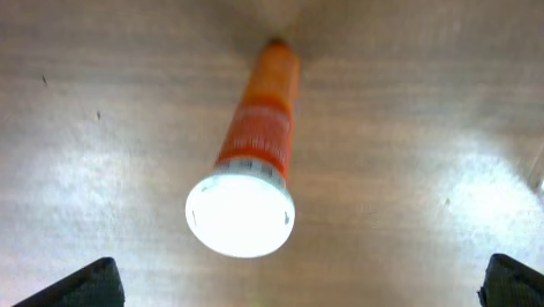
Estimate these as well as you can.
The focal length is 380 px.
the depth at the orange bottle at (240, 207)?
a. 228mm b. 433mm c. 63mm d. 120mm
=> d. 120mm
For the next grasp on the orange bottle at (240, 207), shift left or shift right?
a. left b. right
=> a. left
